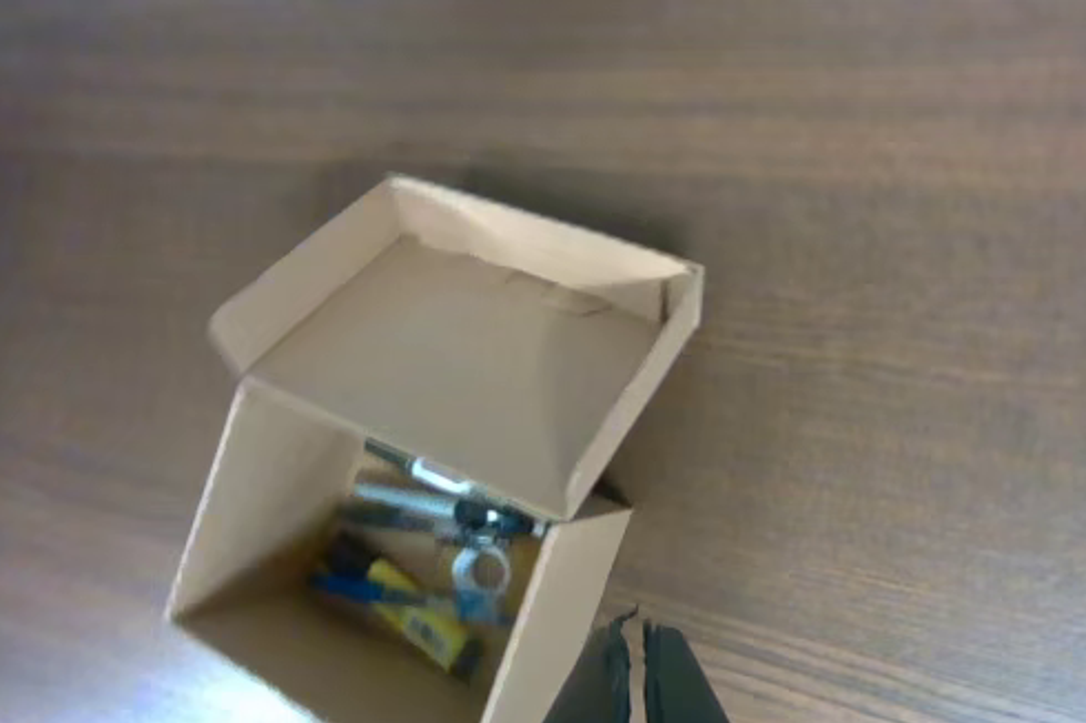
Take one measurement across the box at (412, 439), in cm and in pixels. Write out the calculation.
Real span ≈ 27.2 cm
Opposite edges: (315, 714), (496, 205)
Span in the image = √((496 − 315)² + (714 − 205)²) = 540 px
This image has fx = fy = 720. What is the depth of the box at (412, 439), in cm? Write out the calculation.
Distance = focal length × real span / span in the image = 720 × 27.2 / 540 = 36.3 cm
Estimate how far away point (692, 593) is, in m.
0.384
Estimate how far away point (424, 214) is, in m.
0.415
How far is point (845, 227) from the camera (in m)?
0.369
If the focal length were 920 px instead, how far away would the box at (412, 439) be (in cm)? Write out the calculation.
Distance = focal length × real span / span in the image = 920 × 27.2 / 540 = 46.3 cm
